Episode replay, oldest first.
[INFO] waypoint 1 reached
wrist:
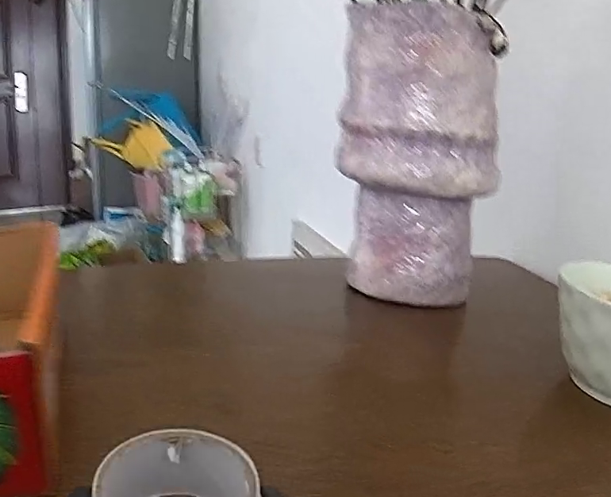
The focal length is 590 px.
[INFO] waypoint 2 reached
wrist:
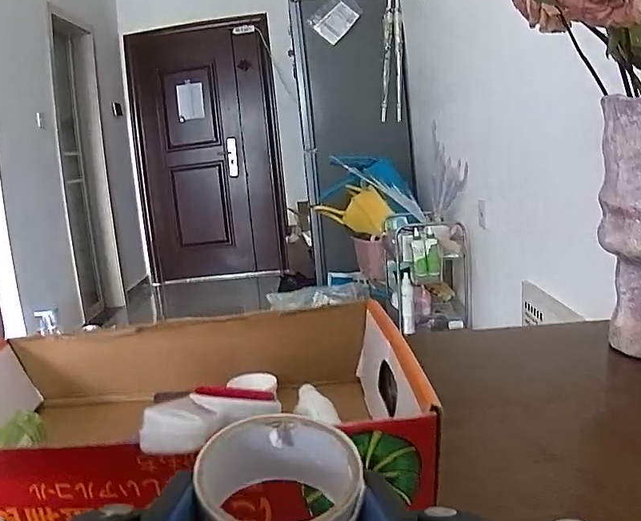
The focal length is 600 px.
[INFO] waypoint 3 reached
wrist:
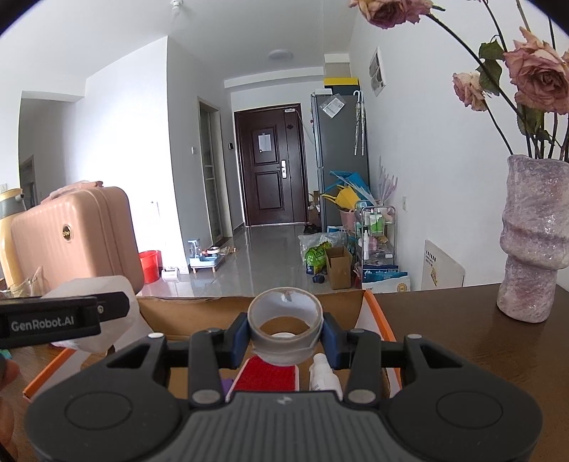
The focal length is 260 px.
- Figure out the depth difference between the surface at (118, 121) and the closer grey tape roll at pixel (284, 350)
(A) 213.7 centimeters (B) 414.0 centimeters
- (A)
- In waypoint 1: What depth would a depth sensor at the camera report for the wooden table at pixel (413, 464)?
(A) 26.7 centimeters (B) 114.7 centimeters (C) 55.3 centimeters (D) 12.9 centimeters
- (A)
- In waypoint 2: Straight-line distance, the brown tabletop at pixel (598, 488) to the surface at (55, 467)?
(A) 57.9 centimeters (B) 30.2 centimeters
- (B)
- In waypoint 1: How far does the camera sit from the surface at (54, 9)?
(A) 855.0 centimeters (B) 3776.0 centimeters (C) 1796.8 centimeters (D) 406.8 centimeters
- (D)
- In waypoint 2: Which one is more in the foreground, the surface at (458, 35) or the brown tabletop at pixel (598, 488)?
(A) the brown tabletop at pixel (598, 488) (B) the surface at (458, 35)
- (A)
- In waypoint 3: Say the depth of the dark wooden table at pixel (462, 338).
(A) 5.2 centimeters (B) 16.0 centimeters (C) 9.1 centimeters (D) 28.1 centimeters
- (D)
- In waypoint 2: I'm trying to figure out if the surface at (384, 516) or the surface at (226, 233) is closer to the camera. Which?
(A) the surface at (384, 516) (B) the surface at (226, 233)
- (A)
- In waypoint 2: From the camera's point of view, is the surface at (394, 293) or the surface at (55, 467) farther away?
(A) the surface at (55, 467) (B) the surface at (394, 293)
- (B)
